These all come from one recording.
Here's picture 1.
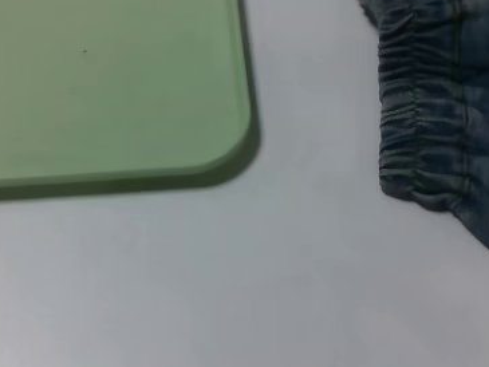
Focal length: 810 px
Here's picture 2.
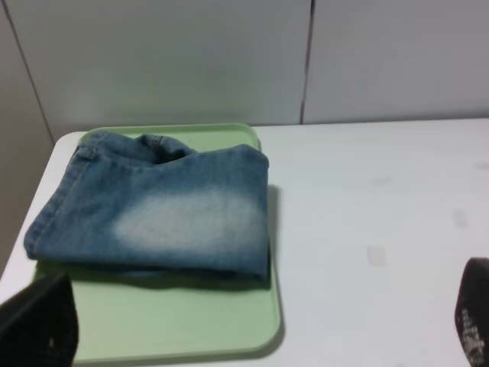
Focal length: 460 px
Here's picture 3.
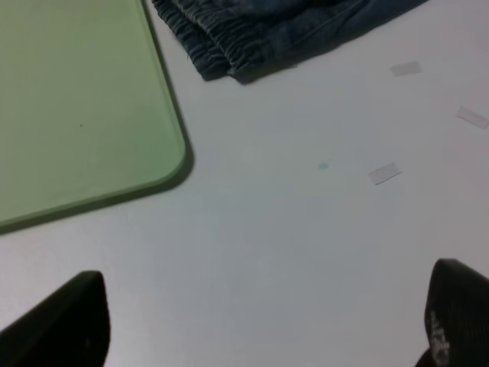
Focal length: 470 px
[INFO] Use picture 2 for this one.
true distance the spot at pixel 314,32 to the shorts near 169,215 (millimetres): 316
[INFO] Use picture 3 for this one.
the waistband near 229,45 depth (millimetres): 438
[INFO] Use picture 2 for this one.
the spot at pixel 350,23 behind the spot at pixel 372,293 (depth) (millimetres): 126
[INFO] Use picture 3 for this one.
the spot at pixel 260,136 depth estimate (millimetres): 416
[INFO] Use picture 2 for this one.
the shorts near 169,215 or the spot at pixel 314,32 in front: shorts near 169,215
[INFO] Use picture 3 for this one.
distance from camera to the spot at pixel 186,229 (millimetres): 371
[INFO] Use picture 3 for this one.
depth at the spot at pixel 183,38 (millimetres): 458
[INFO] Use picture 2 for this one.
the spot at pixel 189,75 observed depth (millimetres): 663
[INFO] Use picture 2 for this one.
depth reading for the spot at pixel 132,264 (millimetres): 487
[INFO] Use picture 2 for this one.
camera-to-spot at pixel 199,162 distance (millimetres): 560
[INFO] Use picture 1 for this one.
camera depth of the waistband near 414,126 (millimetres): 411
